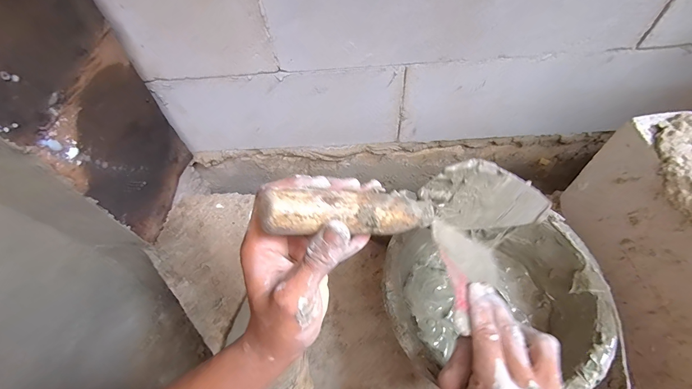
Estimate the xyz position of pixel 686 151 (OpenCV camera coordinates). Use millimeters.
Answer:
(353, -45, 331)

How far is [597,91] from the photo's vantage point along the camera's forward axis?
60.0cm

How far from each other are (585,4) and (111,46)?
699 mm

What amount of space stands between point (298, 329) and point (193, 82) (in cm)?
51.8

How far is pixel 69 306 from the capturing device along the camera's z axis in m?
0.56

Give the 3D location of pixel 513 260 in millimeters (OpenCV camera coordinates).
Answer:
(251, 98, 476)

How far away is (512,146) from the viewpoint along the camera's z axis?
2.364ft

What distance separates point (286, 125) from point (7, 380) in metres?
0.60

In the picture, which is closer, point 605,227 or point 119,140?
point 605,227

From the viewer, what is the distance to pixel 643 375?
1.268 feet

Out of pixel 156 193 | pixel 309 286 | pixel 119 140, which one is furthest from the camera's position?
pixel 156 193

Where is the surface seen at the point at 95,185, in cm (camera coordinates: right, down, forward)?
(-37.6, -1.3, 47.8)

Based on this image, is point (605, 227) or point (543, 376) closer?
point (543, 376)

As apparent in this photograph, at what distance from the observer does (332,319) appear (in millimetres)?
525

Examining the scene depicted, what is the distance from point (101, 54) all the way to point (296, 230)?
17.94 inches

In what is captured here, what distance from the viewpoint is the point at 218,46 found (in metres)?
0.51

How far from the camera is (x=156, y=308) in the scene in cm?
77.1

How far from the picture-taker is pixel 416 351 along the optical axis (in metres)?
0.35

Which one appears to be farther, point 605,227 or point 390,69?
point 390,69

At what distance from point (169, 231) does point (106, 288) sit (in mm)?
199

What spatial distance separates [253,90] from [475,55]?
39.2 cm

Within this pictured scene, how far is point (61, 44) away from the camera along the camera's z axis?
39.4cm

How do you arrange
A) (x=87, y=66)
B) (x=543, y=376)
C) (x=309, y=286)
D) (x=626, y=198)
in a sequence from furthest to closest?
(x=87, y=66) → (x=626, y=198) → (x=543, y=376) → (x=309, y=286)
